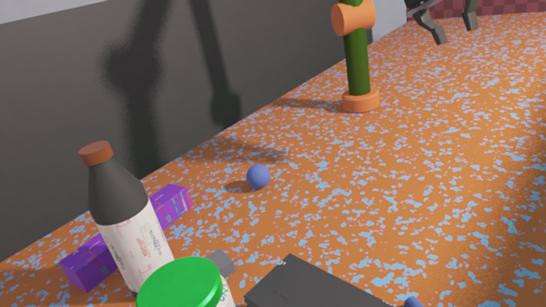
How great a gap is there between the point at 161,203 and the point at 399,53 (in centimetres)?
91.0

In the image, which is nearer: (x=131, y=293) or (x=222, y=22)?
(x=131, y=293)

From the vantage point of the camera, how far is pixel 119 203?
1.250 feet

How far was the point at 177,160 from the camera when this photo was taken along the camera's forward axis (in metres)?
0.773

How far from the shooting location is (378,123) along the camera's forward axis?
0.741 meters

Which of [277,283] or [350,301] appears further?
[277,283]

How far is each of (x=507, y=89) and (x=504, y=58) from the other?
8.73 inches

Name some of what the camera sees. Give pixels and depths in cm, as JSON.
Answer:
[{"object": "ball", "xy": [258, 176], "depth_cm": 58.8}, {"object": "bottle", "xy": [124, 216], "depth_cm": 38.6}]

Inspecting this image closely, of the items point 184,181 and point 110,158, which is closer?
point 110,158

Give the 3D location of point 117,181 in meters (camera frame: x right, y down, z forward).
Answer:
(-0.161, 0.029, 0.383)

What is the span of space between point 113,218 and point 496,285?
392 millimetres

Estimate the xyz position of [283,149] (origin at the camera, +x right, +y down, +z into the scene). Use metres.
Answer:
(0.021, -0.008, 0.722)

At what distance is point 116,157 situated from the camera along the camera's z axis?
0.872 metres

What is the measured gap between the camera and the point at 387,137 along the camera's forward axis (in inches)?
26.91

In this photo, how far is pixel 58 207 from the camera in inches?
31.21

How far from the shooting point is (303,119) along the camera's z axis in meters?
0.835

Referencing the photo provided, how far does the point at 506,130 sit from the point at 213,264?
563 mm

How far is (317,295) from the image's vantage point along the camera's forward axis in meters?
0.313
